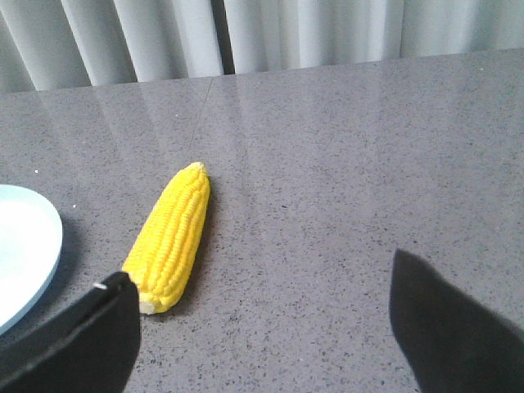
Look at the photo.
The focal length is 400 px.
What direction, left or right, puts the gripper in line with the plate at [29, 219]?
Left

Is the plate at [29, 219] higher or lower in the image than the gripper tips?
Higher

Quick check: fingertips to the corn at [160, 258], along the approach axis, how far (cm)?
17.1 cm

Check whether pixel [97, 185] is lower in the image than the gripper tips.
No

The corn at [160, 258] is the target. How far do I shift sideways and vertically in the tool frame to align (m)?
Left 0.079 m / down 0.088 m

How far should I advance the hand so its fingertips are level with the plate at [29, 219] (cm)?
27.7 cm

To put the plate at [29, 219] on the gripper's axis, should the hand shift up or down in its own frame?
Down

